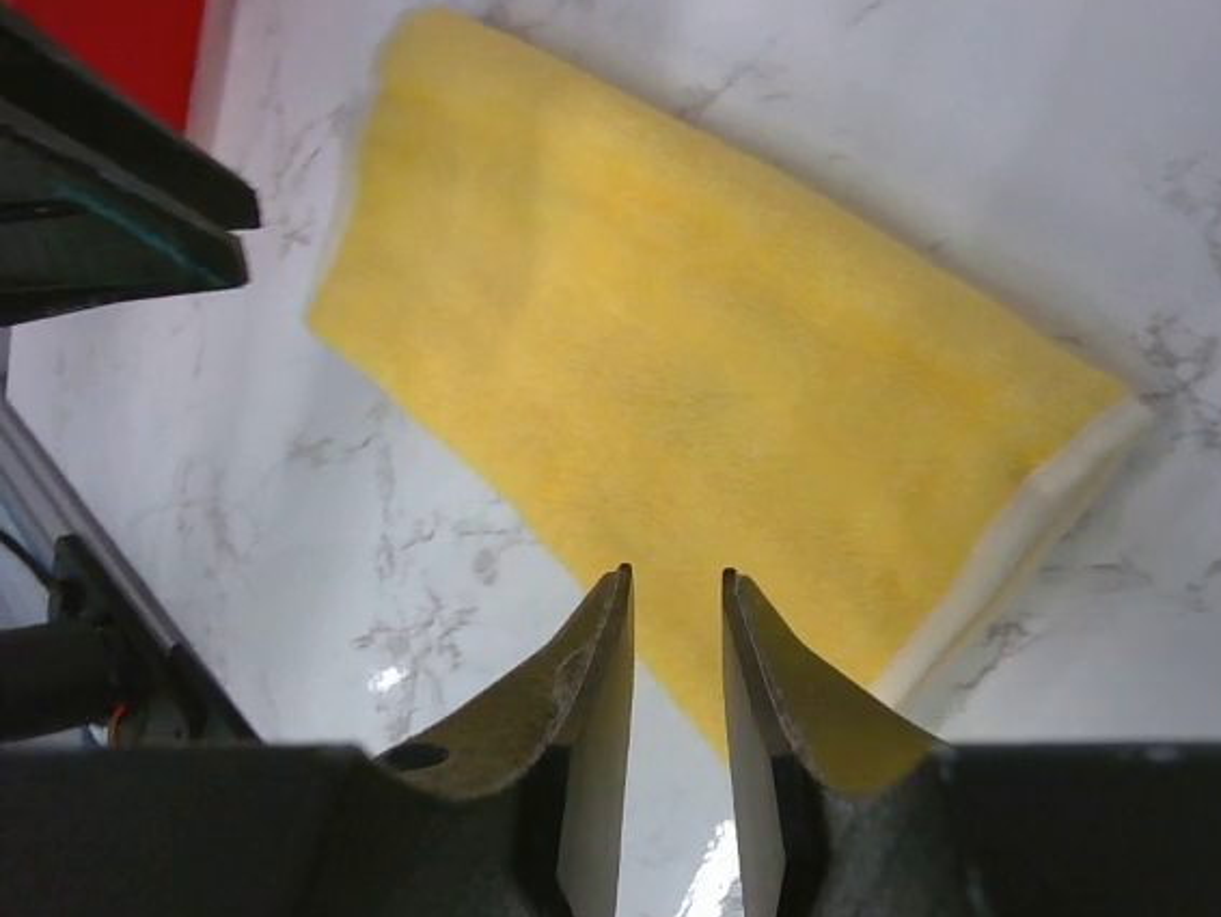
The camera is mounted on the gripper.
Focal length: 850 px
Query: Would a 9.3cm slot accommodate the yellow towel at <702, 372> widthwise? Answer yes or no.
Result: No
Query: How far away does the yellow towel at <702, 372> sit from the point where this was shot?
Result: 217mm
